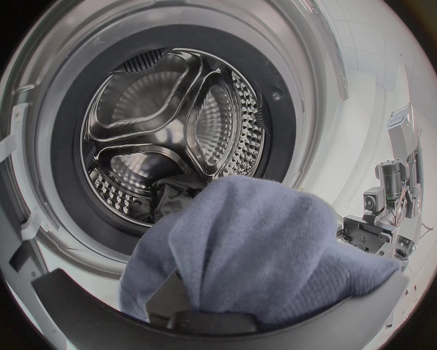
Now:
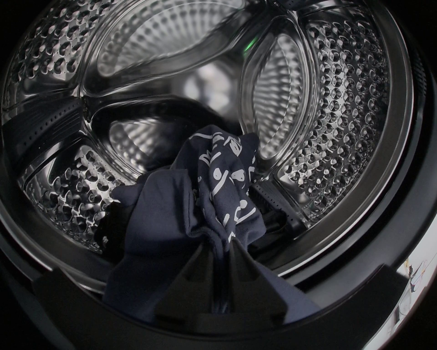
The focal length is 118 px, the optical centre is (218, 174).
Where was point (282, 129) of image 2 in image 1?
[220, 144]
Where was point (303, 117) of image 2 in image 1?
[231, 136]
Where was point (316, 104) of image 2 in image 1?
[239, 126]
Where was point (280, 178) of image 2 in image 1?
[222, 175]
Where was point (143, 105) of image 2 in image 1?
[133, 146]
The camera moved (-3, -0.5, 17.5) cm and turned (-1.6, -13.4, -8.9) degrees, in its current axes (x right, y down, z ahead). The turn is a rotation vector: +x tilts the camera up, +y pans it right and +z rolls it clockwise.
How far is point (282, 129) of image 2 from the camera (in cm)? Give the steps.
In image 1: (220, 144)
Lens distortion: too large to triangulate
Depth by eye ~ 24.9 cm
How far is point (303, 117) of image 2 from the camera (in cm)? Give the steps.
In image 1: (231, 136)
Lens distortion: too large to triangulate
Depth by eye ~ 21.5 cm
